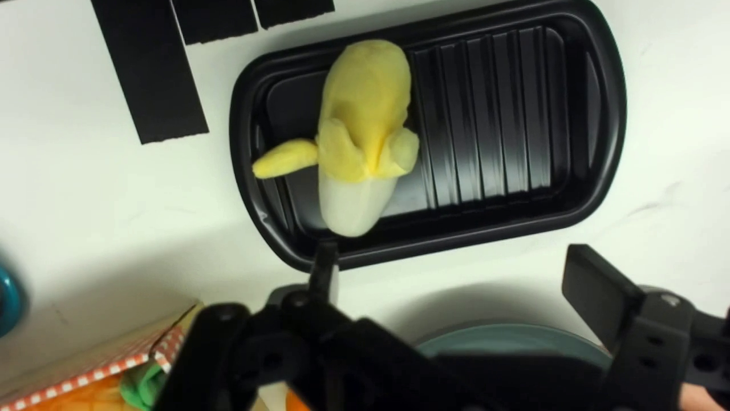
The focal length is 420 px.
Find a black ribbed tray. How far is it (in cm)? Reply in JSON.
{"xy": [473, 238], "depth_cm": 29.4}
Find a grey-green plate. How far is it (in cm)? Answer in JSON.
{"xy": [508, 336], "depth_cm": 33.8}
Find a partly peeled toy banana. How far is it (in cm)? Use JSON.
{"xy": [365, 109], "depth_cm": 22.9}
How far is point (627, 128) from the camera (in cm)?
30.0
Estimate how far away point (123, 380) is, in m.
0.30
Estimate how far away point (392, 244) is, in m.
0.30
